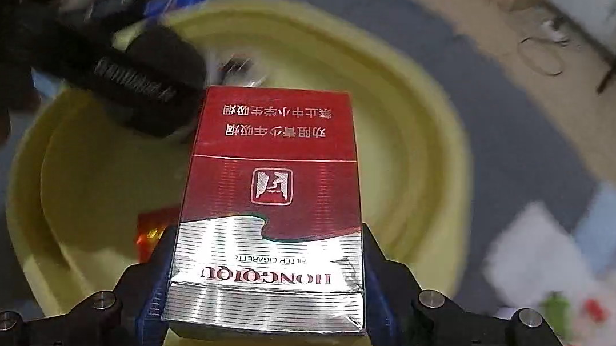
The true width of the red cigarette box at [268, 241] is 2.1 in.
In this image, the depth of the yellow bowl at [104, 174] is roughly 8.3 in.
